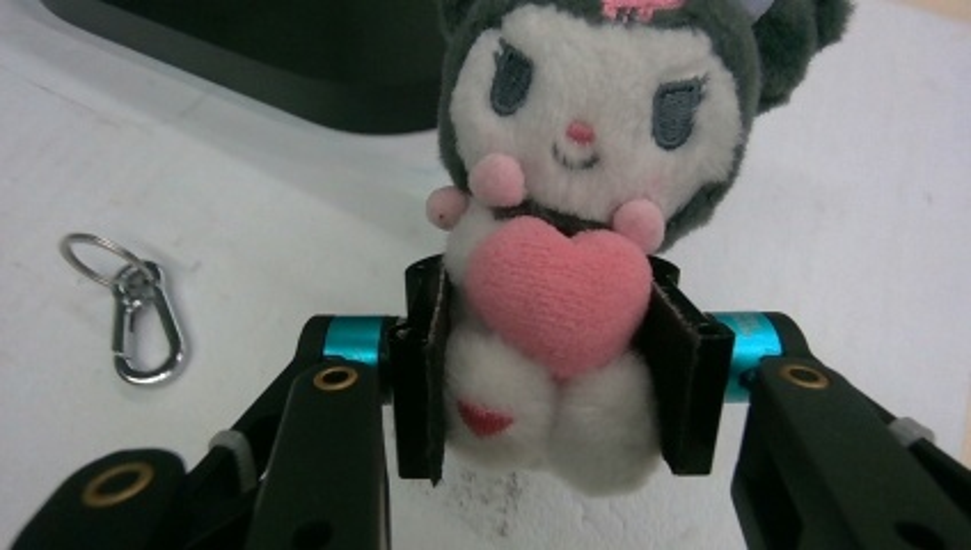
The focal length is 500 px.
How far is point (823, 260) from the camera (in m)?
0.193
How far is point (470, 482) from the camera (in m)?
0.161
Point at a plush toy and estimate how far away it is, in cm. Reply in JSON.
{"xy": [608, 92], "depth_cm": 7.6}
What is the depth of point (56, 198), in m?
0.206
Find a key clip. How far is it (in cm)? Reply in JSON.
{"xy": [136, 285], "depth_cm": 18.3}
